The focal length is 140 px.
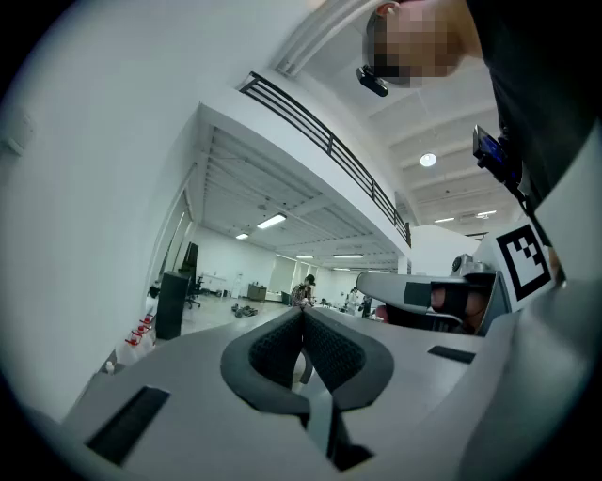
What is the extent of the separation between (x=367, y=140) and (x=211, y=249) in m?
6.381

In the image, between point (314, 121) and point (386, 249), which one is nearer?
point (314, 121)

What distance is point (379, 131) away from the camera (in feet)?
11.325

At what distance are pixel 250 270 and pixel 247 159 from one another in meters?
4.957

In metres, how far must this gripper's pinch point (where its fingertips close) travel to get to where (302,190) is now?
2.430

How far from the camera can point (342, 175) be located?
6.329ft

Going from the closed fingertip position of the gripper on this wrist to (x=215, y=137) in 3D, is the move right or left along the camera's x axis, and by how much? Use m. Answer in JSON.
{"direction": "left", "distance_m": 1.125}

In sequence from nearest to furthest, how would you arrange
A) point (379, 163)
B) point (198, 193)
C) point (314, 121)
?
point (314, 121) < point (198, 193) < point (379, 163)

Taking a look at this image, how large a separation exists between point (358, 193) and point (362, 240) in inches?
77.15

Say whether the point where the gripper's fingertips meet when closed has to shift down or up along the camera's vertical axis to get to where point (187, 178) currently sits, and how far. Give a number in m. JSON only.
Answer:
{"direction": "up", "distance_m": 0.964}

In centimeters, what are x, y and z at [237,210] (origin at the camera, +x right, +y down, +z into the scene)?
(-169.3, -81.6, 365.6)

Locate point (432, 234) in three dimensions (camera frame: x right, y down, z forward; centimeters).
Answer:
(518.9, -25.3, 441.5)

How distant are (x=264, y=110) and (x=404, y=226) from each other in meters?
5.688

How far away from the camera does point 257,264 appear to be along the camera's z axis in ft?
20.029

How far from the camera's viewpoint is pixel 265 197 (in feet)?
9.220

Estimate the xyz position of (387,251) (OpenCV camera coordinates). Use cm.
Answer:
(299.1, 36.1, 444.9)

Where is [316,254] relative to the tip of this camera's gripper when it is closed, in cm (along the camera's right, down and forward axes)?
(67.3, 49.3, 567.2)

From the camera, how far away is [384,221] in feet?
9.035

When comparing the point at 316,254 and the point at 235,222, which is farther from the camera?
the point at 316,254

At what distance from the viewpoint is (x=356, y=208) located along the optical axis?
2.088m

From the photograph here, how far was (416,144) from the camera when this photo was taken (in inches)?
130.19

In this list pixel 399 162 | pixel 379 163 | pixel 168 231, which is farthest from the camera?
pixel 399 162

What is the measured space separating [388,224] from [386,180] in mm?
2241

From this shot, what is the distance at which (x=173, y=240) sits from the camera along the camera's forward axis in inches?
118.10

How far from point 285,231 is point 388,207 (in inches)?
124.38

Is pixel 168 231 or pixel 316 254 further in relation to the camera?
pixel 316 254

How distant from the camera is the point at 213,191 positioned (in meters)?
2.867
